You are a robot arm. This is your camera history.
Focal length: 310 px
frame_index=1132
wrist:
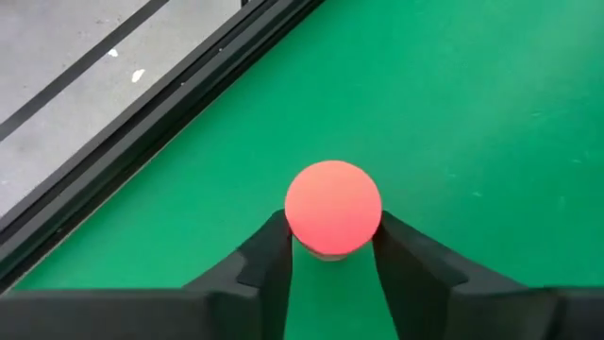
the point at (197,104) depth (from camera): 16.9 cm
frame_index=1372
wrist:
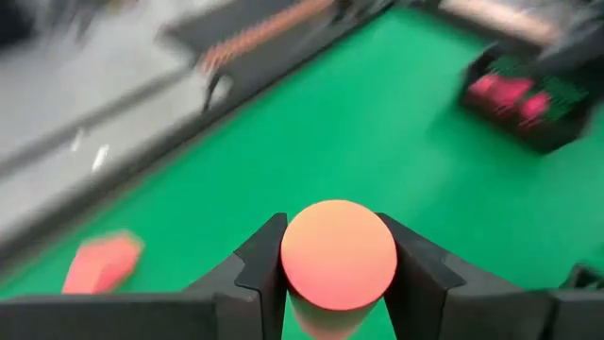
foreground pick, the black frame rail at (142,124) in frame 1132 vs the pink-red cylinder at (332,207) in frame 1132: the pink-red cylinder
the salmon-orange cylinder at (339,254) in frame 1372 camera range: 7.7 cm
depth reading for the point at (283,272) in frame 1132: 8.2 cm
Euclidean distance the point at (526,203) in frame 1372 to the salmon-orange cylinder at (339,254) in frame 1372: 36.0 cm
